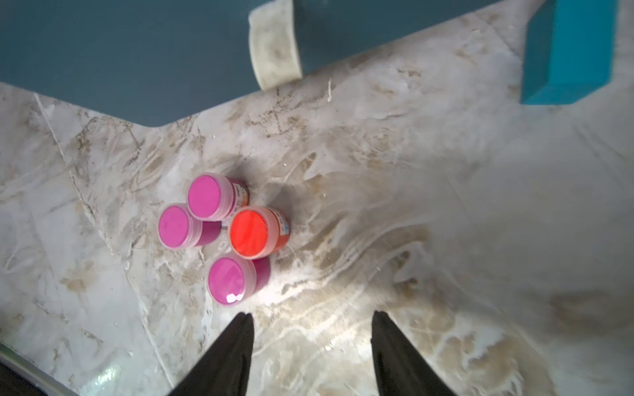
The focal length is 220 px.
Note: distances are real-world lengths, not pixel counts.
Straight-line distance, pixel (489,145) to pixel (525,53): 6 centimeters.
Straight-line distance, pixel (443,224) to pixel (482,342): 7 centimeters.
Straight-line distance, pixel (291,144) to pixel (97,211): 23 centimeters.
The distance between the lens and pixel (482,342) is 14 centimeters.
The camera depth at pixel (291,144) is 18 centimeters.
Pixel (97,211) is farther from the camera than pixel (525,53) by 10 centimeters.
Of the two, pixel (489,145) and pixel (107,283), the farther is pixel (107,283).
